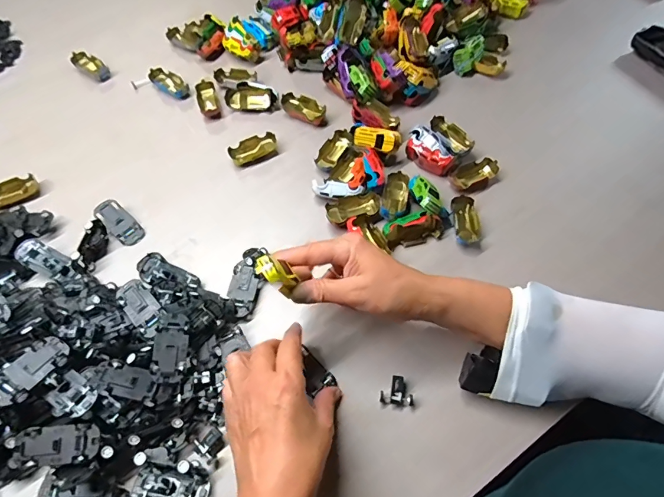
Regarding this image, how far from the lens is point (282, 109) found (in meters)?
0.593

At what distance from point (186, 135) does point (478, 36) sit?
0.451 m

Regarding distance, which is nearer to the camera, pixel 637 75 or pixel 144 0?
pixel 637 75

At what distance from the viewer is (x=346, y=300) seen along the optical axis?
343 millimetres

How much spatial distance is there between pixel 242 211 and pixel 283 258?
175 mm

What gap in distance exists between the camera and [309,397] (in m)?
0.380

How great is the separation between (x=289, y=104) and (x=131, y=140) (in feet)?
0.734

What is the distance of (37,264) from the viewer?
453 millimetres

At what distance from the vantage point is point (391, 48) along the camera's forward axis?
0.625 meters

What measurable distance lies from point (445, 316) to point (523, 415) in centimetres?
12.4

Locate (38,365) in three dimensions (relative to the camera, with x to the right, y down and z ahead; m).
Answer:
(-0.256, 0.102, 0.347)

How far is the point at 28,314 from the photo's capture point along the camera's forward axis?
0.381 m

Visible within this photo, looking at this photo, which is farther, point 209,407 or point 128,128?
point 128,128

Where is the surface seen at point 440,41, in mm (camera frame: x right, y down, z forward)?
(160, -305, 620)

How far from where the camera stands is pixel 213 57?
0.659 meters

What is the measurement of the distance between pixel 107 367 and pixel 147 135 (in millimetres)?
345

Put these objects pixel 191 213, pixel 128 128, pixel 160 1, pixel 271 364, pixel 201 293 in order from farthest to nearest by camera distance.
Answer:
pixel 160 1
pixel 128 128
pixel 191 213
pixel 201 293
pixel 271 364

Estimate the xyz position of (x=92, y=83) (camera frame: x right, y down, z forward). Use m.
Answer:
(-0.362, -0.248, 0.630)

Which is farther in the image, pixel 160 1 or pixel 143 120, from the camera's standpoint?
pixel 160 1

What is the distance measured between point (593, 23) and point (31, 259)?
2.865ft

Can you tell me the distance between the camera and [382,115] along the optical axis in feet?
1.825

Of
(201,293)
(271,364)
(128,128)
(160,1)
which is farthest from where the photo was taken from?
(160,1)

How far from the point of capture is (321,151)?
1.779 ft
